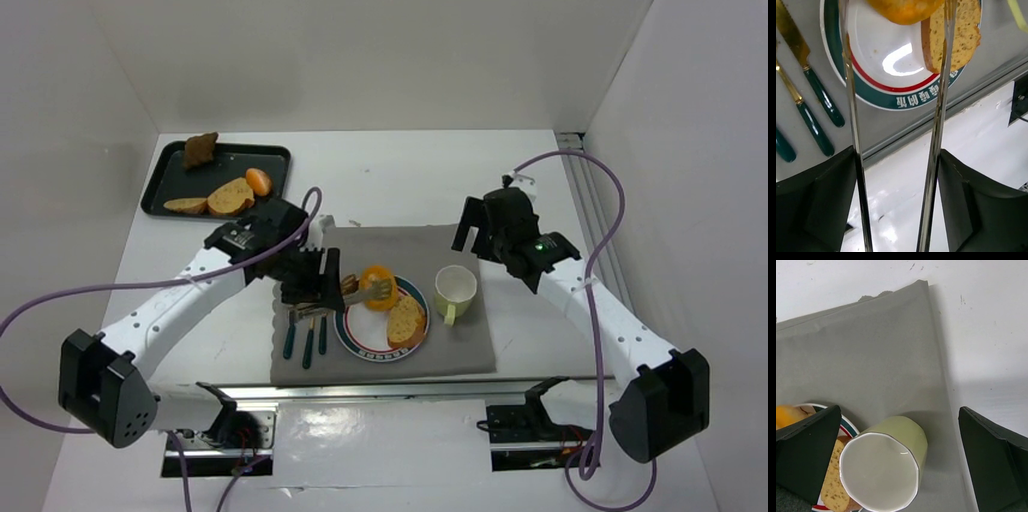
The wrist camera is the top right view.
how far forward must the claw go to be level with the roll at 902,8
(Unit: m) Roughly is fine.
0.13 m.

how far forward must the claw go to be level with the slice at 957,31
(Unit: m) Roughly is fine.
0.17 m.

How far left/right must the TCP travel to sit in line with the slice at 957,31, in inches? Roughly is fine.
Right by 3 in.

